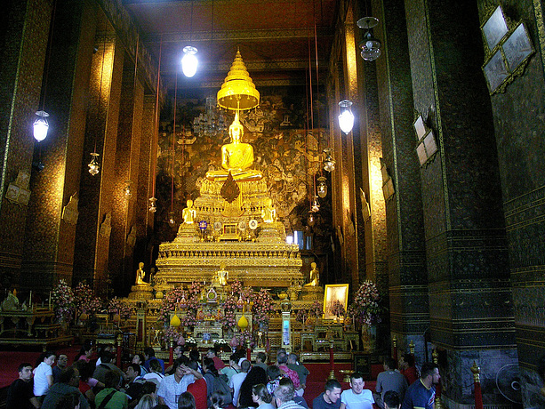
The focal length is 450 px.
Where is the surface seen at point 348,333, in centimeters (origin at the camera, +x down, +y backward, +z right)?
(242, -837, 143)

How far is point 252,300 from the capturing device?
9146 millimetres

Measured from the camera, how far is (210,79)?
19.0 metres

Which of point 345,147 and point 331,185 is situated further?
point 331,185

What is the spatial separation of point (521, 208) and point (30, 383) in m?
4.56

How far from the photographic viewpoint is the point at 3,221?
769cm

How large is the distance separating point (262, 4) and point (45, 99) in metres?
8.15

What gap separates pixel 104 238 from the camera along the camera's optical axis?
476 inches

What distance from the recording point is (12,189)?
7.90 meters

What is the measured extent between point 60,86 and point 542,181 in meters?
10.2

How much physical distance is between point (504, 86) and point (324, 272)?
42.4ft

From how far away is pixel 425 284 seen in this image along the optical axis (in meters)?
6.77

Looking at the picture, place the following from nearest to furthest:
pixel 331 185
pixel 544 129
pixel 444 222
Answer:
1. pixel 544 129
2. pixel 444 222
3. pixel 331 185

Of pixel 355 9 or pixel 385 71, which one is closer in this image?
pixel 385 71

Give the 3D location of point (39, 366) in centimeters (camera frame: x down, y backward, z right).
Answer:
(155, -427, -223)

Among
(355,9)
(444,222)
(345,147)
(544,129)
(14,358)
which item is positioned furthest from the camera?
(345,147)

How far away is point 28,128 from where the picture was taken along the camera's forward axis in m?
8.52

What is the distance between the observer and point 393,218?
7404mm

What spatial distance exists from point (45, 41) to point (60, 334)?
5902 millimetres

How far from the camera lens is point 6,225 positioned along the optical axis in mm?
7801

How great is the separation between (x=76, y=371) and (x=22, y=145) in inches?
236

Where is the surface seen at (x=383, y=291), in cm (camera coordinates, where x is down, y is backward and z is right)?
(164, -849, 210)

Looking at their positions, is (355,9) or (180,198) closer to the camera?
(355,9)
